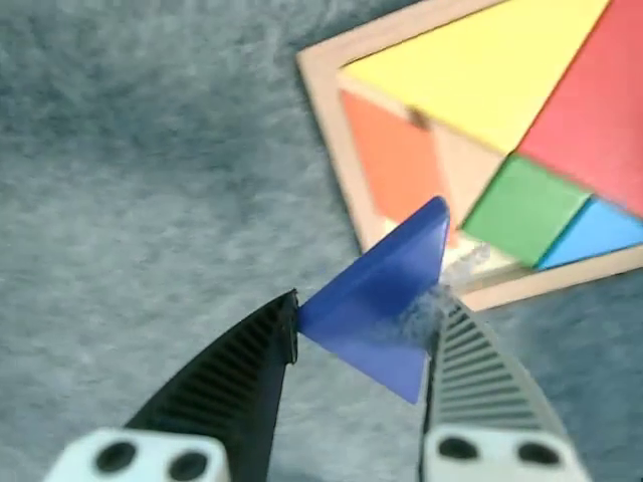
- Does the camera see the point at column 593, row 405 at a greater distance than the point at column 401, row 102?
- yes
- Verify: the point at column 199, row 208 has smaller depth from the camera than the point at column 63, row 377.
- yes
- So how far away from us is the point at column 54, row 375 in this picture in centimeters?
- 23.0 cm
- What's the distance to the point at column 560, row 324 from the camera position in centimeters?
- 20.1 cm
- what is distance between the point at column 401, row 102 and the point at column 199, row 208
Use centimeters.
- 9.2 cm
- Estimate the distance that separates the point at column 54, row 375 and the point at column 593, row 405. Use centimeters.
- 26.5 cm
